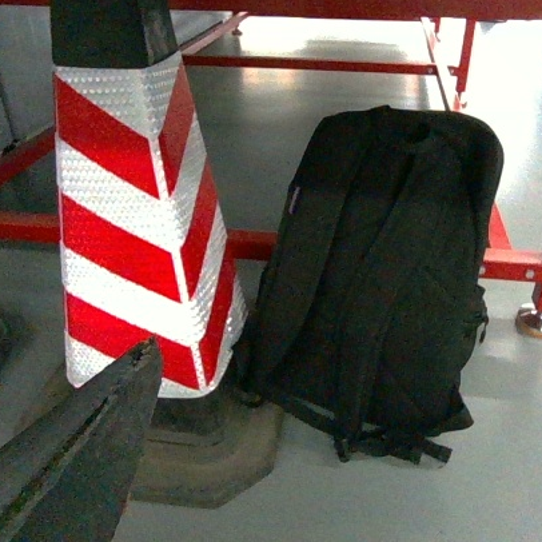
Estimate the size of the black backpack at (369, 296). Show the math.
True size ≈ 47.5 cm
Endpoints: (344, 461), (399, 110)
Size in the image = √((399 − 344)² + (461 − 110)²) = 355 px
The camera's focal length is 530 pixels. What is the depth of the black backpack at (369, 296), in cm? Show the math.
Distance = focal length × true size ÷ size in the image = 530 × 47.5 ÷ 355 = 70.9 cm
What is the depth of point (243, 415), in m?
0.759
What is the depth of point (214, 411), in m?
0.716
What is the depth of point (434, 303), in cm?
68.2
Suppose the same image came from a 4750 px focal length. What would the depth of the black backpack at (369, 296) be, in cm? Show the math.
Distance = focal length × true size ÷ size in the image = 4750 × 47.5 ÷ 355 = 635.6 cm
